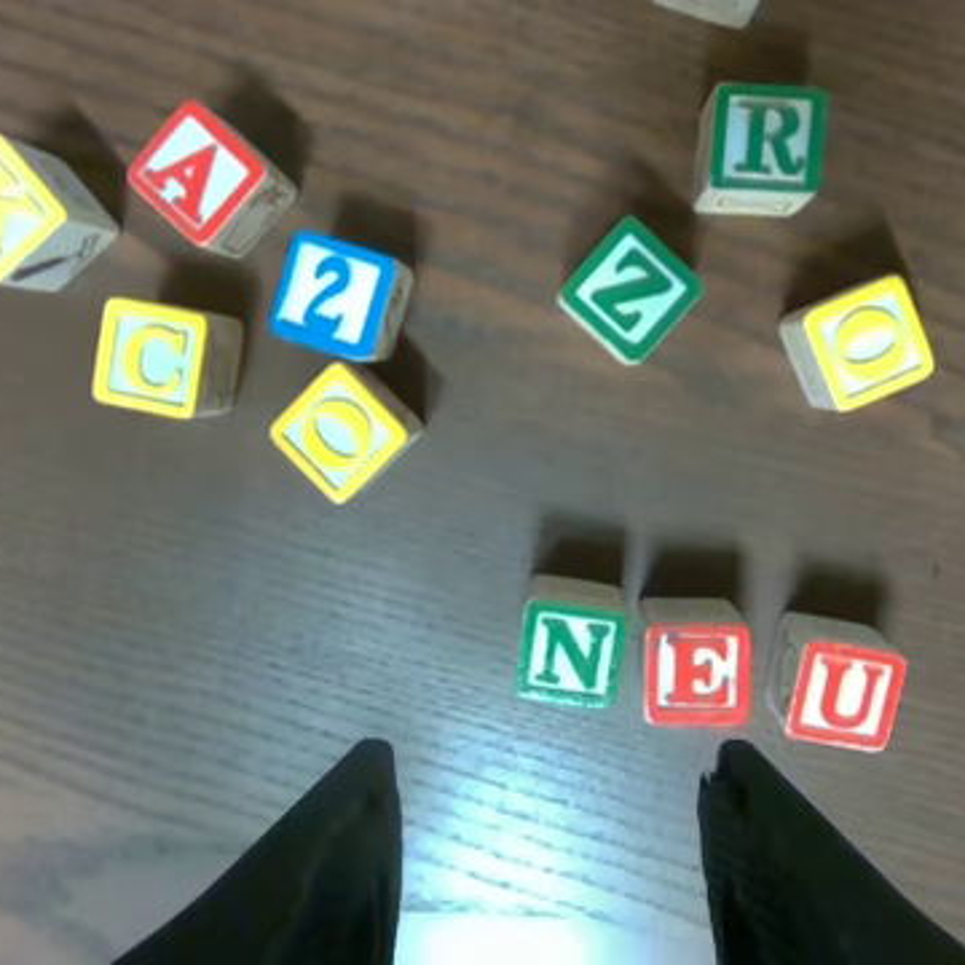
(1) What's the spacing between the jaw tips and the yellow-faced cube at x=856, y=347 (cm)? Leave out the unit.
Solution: 18.4
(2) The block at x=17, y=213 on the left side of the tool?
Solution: yes
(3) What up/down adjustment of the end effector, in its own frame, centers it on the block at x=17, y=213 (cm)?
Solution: up 3.4
